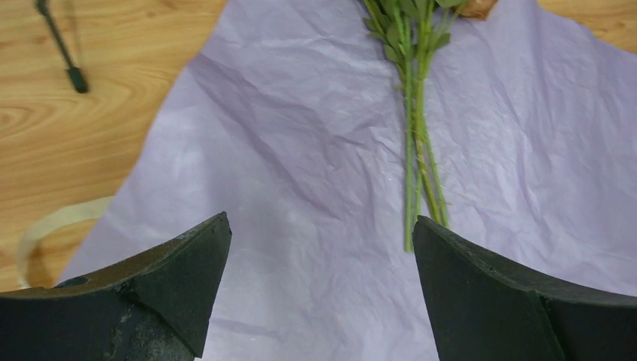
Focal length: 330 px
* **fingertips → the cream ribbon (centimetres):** 24.6
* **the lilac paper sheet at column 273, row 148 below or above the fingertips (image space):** above
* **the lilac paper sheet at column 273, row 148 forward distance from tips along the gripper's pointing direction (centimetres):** 12.6
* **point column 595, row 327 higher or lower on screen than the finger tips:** lower
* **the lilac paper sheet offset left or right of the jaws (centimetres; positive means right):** -4.5
